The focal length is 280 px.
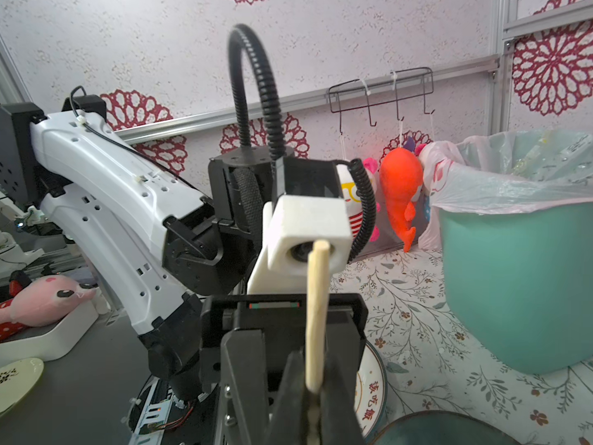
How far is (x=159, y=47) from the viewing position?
559 millimetres

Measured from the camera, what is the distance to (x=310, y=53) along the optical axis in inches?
23.23

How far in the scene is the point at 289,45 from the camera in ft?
1.906

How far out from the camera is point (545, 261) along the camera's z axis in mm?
282

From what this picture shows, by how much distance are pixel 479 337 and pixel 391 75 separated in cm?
51.3

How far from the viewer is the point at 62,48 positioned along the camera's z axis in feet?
1.788

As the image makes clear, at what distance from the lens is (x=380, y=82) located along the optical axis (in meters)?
0.602

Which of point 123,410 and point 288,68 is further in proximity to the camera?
point 288,68

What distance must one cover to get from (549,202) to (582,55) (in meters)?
0.463

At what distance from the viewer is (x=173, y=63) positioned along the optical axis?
1.877 feet

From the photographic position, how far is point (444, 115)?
0.658m

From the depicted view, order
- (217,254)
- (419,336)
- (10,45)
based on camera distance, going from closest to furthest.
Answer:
1. (217,254)
2. (419,336)
3. (10,45)

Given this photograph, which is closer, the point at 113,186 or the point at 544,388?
the point at 113,186

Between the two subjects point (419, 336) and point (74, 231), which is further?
point (419, 336)

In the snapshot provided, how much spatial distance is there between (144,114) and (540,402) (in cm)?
79.9

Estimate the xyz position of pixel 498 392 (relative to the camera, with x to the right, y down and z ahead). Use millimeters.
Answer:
(266, 207, 353)

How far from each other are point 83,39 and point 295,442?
28.69 inches

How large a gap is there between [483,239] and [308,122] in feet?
1.444

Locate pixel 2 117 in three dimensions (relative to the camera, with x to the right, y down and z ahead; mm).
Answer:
(-314, -105, 314)

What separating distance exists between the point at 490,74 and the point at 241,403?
2.709 feet

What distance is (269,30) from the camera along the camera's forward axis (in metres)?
0.568

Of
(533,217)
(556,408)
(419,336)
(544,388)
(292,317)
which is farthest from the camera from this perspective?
(419,336)

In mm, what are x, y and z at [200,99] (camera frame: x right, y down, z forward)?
(-203, -246, 601)
